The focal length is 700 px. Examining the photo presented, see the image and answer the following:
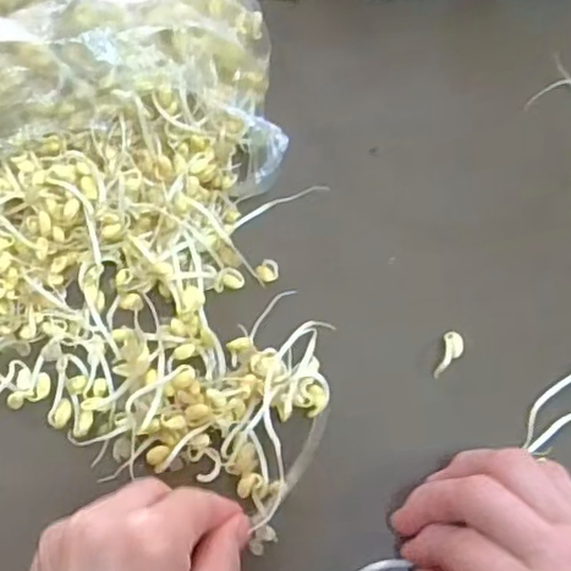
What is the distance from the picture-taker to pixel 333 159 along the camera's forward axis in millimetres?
423

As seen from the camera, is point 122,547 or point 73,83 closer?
point 122,547

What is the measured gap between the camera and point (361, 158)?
0.42 metres

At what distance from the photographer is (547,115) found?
0.44 metres

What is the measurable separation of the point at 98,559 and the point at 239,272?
0.18 metres

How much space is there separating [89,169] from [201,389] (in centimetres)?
12.6

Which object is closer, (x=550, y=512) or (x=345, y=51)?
(x=550, y=512)

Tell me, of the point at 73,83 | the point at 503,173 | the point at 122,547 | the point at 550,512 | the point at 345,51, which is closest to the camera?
the point at 122,547

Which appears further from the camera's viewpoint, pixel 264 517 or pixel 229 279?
pixel 229 279

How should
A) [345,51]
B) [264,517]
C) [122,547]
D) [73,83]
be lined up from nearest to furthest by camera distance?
1. [122,547]
2. [264,517]
3. [73,83]
4. [345,51]

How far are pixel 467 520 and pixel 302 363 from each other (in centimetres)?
10.3

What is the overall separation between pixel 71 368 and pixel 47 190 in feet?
0.30

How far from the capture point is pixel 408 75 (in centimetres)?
46.6

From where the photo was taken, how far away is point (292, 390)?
34.3 cm

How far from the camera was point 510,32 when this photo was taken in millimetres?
482

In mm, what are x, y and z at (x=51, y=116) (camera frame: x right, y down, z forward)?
(-122, -88, 358)

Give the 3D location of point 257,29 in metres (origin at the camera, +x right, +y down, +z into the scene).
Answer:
(-0.016, -0.141, 0.390)

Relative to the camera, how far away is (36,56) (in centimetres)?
34.3

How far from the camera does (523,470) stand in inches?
11.61

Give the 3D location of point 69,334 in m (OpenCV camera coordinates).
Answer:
(-0.109, 0.024, 0.343)

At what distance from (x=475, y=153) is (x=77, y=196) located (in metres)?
0.23

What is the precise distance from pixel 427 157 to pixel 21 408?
0.869ft

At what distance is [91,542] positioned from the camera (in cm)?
23.5
